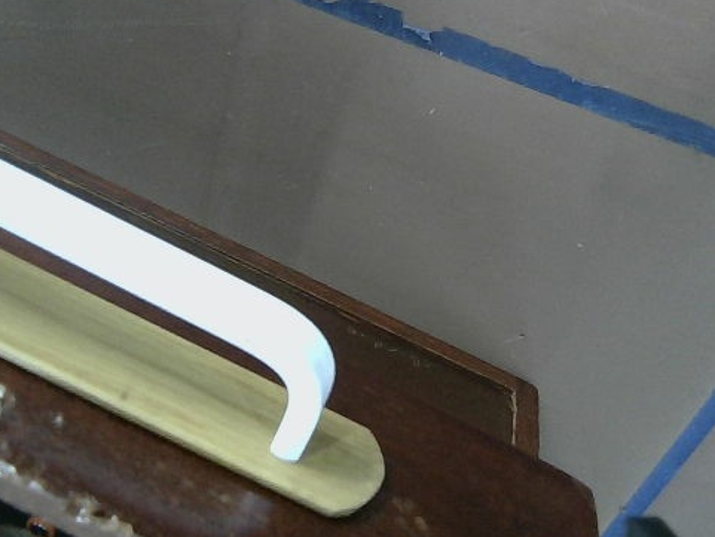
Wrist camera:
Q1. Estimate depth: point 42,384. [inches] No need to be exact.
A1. ~6 inches

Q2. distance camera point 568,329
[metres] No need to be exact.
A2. ~0.31 metres

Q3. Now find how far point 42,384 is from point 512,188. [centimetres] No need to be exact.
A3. ~20 centimetres

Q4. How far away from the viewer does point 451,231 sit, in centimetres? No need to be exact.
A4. ~30 centimetres

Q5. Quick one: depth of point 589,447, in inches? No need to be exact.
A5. ~13 inches

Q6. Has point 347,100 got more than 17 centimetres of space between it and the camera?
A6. Yes

